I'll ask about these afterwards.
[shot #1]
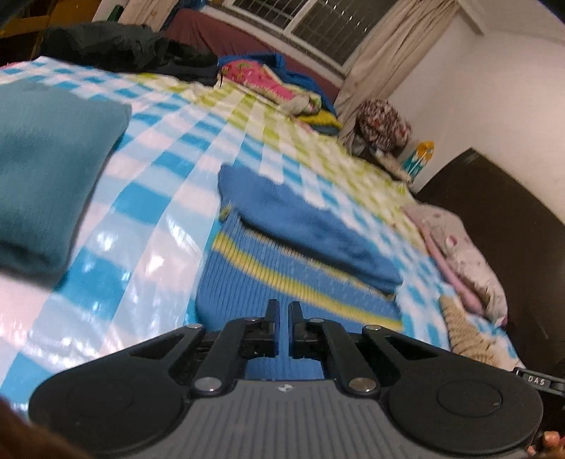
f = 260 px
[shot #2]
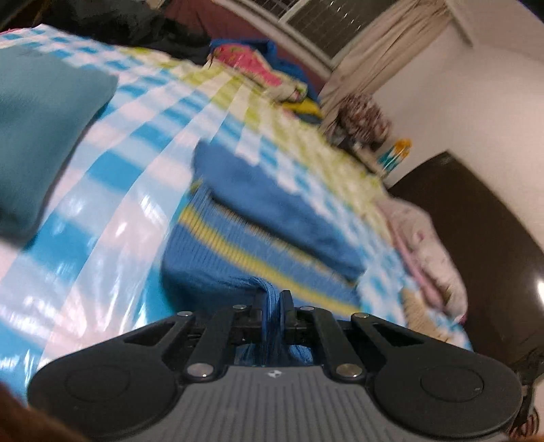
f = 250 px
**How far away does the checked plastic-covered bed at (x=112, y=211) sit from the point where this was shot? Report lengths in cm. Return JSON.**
{"value_cm": 20.7}

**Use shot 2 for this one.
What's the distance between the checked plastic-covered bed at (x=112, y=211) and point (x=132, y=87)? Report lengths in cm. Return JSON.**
{"value_cm": 32.0}

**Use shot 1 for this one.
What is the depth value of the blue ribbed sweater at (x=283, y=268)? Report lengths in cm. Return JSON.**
{"value_cm": 31.4}

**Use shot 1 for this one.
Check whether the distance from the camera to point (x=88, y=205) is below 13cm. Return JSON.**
{"value": false}

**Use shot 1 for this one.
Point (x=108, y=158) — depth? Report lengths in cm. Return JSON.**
{"value_cm": 26.8}

